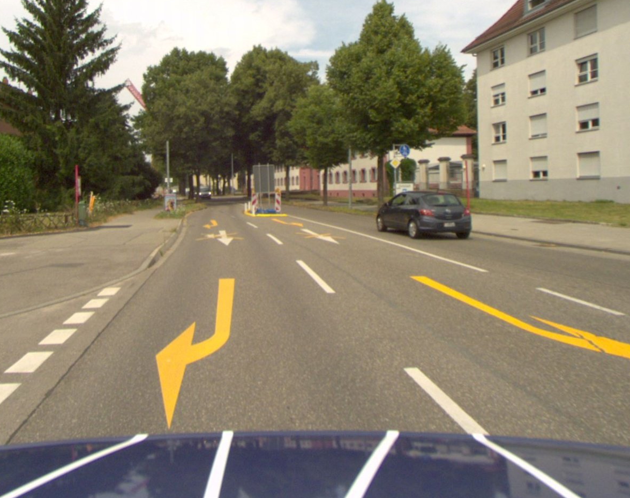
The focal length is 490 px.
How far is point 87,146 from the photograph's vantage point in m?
27.5

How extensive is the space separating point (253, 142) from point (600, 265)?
45808 millimetres

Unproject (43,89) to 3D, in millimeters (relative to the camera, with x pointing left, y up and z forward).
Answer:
(16617, 9593, 26457)

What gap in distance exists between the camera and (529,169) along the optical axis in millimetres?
34829

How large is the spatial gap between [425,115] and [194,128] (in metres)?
23.3

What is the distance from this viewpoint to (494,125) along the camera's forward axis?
37721 mm

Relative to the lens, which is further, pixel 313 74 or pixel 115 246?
pixel 313 74

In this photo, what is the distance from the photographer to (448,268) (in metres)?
10.4

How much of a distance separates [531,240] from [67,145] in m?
24.3

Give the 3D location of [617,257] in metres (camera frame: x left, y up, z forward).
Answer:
(-6.70, -0.09, 12.69)

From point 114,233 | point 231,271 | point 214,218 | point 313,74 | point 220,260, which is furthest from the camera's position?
point 313,74

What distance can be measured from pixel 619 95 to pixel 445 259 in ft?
73.5

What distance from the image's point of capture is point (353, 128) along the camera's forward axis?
999 inches

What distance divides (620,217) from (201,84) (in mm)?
35331

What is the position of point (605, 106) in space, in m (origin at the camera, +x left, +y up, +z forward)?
(-15.30, 7.89, 28.92)

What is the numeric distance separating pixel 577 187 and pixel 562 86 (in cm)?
618

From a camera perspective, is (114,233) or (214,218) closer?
(114,233)

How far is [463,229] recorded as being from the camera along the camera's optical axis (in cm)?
1401

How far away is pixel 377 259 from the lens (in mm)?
11408

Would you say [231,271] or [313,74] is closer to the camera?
[231,271]

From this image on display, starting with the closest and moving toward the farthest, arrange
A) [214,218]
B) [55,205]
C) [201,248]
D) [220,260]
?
[220,260]
[201,248]
[214,218]
[55,205]

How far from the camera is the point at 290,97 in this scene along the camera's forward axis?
45.1 meters

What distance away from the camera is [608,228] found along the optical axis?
1804 centimetres
